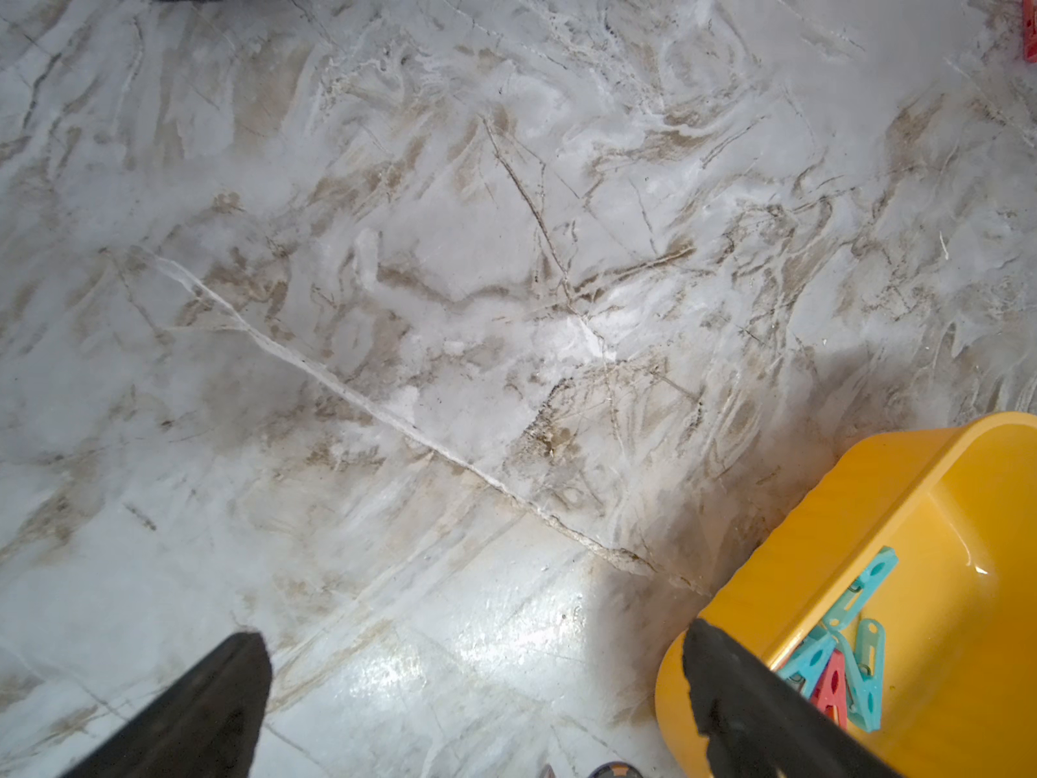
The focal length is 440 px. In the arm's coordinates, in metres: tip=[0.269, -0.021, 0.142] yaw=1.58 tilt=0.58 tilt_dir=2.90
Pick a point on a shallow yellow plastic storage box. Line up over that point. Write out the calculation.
Shallow yellow plastic storage box: at (983, 498)
Going straight down, the gripper lands at: (437, 528)
Gap right in the picture ≈ 0.320 m
Gap up in the picture ≈ 0.011 m
Picture right, in the arm's axes = (cos(yaw), sin(yaw)) = (cos(1.58), sin(1.58)) = (-0.009, 1.000)
Picture up, in the arm's axes = (-sin(yaw), cos(yaw)) = (-1.000, -0.009)
Move = gap right × picture right + gap up × picture up = 0.320 × (-0.009, 1.000) + 0.011 × (-1.000, -0.009) = (-0.014, 0.320) m
Target = tip + move = (0.269, -0.021) + (-0.014, 0.320) = (0.255, 0.299) m
Length of the move = √((-0.014)² + 0.320²) = 0.320 m
Lined up before the move (within 0.02 m)? 0.320 ≥ 0.02, so no
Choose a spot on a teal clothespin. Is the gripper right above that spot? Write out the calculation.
Teal clothespin: at (802, 671)
Going straight down, the gripper lands at: (437, 528)
Gap right in the picture ≈ 0.198 m
Gap up in the picture ≈ -0.075 m
Picture right, in the arm's axes = (cos(yaw), sin(yaw)) = (cos(1.58), sin(1.58)) = (-0.009, 1.000)
Picture up, in the arm's axes = (-sin(yaw), cos(yaw)) = (-1.000, -0.009)
Move = gap right × picture right + gap up × picture up = 0.198 × (-0.009, 1.000) + (-0.075) × (-1.000, -0.009) = (0.073, 0.199) m
Target = tip + move = (0.269, -0.021) + (0.073, 0.199) = (0.342, 0.178) m
Length of the move = √(0.073² + 0.199²) = 0.212 m
Lined up (within 0.02 m)? 0.212 ≥ 0.02, so no
